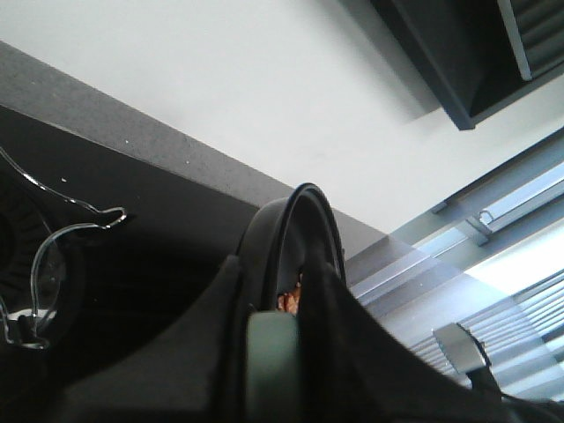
How far off is pixel (443, 128) from whoever took this picture? Answer: 84.6 centimeters
What's the 3D distance pixel (315, 360) to pixel (152, 71)? Answer: 50.3 centimeters
Can you tell how far pixel (152, 71) is from the camera? Answer: 52.9 centimeters
Looking at this photo, is pixel (302, 352) farther from the camera than pixel (283, 122)? (yes/no) Answer: no
In the actual world, pixel (443, 128) is how far from pixel (283, 122)? Answer: 35.4 centimeters
Depth estimate for pixel (381, 329), please. Answer: 8.8 centimeters
Compute the norm of the vector from pixel (223, 317) to pixel (381, 329). Answer: 3.2 centimeters
How far does the camera sit from pixel (223, 317)? Answer: 8.7 centimeters
